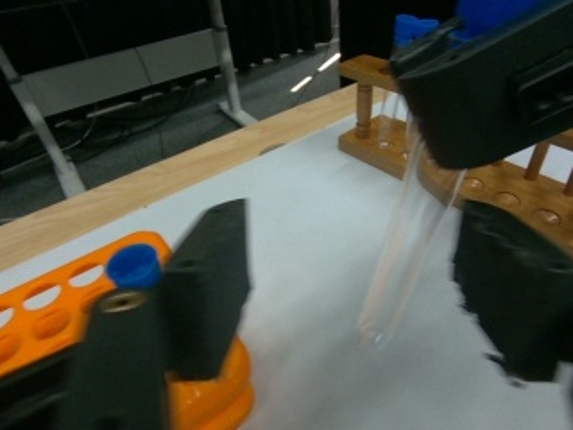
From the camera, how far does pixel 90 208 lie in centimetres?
38.7

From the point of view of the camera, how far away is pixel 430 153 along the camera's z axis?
7.9 centimetres

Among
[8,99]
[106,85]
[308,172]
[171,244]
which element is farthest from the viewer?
[8,99]

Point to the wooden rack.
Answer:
(564, 169)

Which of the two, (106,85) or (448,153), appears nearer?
(448,153)

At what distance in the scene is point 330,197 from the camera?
33.0 centimetres

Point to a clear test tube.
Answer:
[407,249]

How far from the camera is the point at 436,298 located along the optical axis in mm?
241

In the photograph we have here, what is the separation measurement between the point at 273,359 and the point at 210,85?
2154mm

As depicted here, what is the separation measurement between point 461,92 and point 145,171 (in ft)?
1.32

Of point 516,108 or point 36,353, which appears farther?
point 36,353

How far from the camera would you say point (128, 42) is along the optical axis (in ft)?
5.92

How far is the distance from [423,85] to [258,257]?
225 millimetres

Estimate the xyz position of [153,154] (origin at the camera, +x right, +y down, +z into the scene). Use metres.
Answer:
(-0.549, -0.249, 1.661)

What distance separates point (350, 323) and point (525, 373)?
0.542 ft

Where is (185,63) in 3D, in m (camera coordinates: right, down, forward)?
(-0.417, -0.630, 1.653)

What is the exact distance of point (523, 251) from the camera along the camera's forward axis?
0.07 meters

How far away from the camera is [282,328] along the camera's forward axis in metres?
0.24

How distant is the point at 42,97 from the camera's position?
142.7 centimetres
